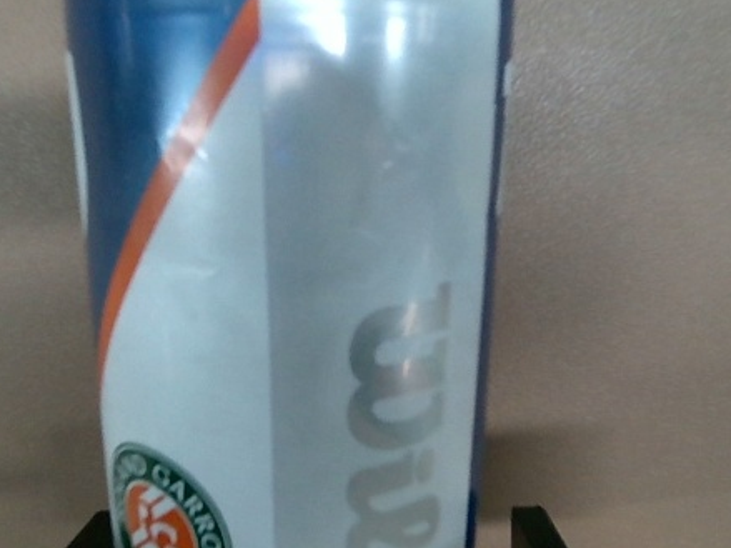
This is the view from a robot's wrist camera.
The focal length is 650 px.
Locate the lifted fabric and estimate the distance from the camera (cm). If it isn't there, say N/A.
N/A

